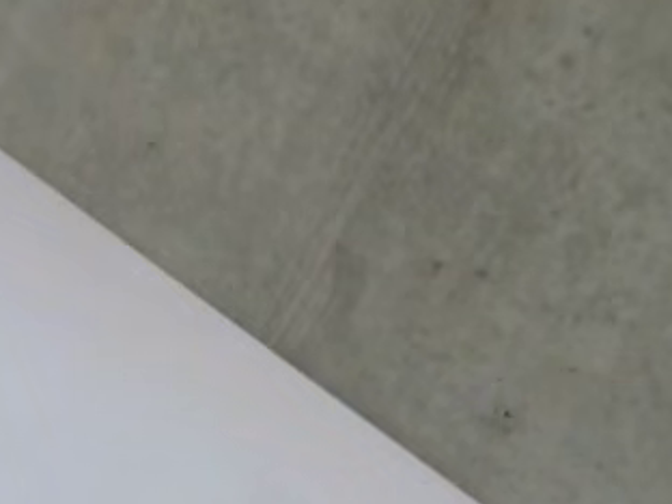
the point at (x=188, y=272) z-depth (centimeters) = 83.3
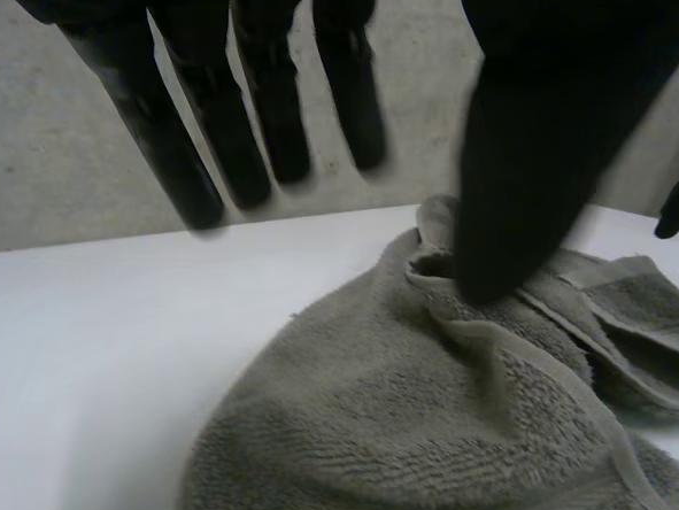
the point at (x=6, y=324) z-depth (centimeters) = 36.2
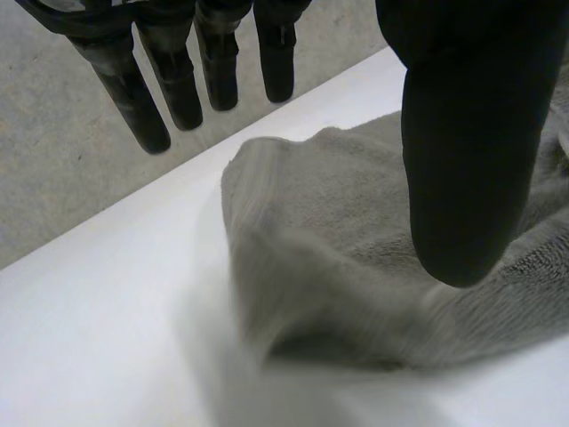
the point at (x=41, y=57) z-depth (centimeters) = 54.7
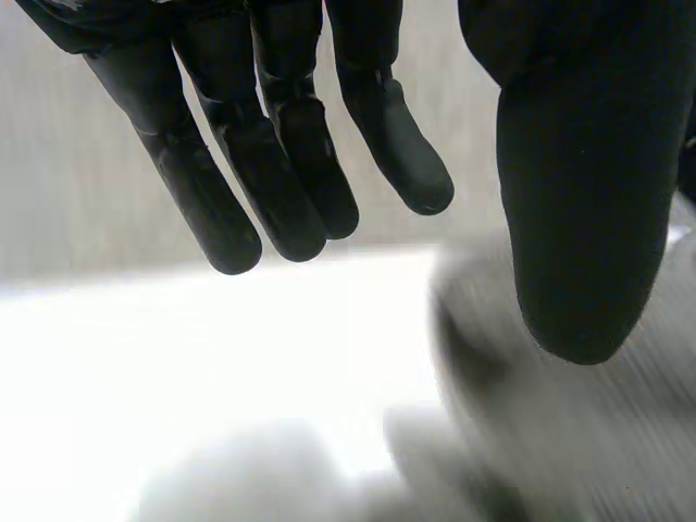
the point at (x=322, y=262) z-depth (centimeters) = 41.1
